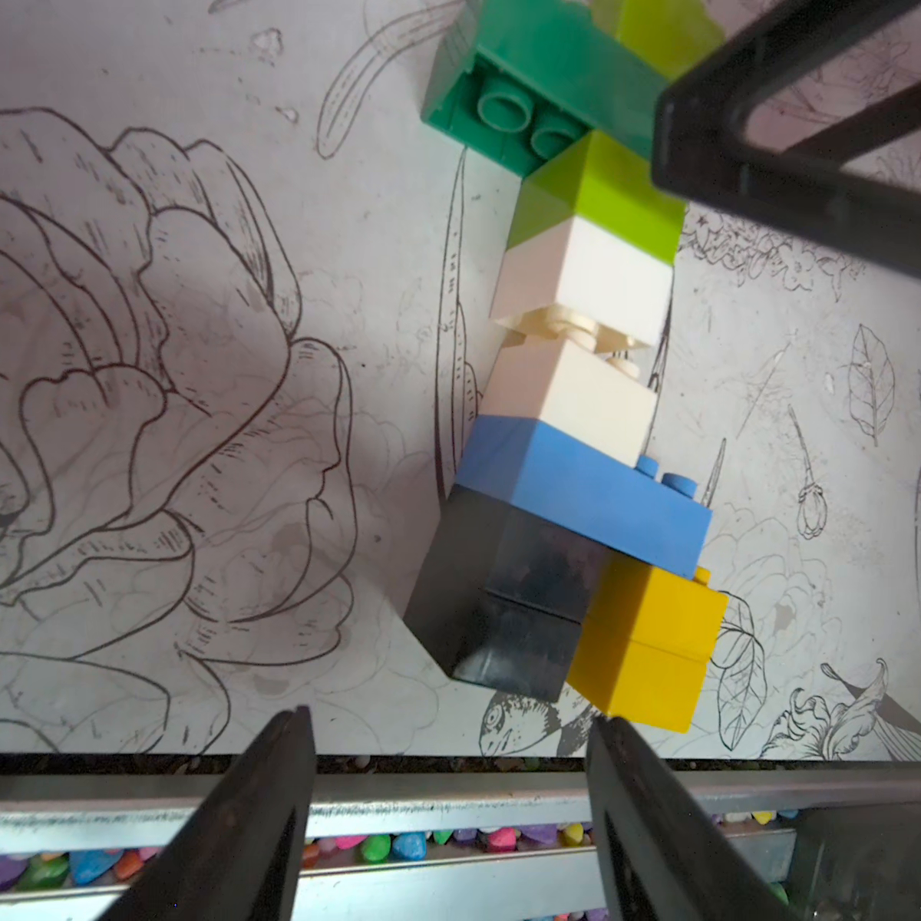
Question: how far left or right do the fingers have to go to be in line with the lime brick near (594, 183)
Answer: Right 3.2 cm.

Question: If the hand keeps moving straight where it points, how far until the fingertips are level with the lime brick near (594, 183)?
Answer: 6.9 cm.

